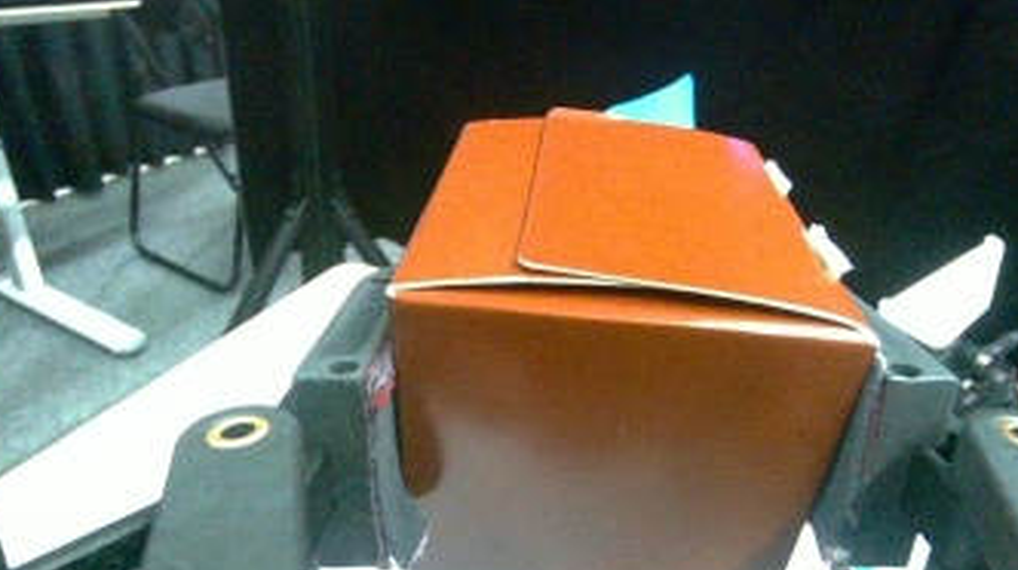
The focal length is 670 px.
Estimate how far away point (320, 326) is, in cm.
58.7
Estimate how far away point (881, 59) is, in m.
1.043
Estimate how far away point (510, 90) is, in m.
1.347
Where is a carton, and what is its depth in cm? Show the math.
Location: (636, 341)
Endpoints: (400, 384), (860, 384)
Size in pixels = 860 - 400 = 460 px
Real size ~ 5.3 cm
Depth = focal length * real size / size in pixels = 670 * 5.3 / 460 = 7.7 cm
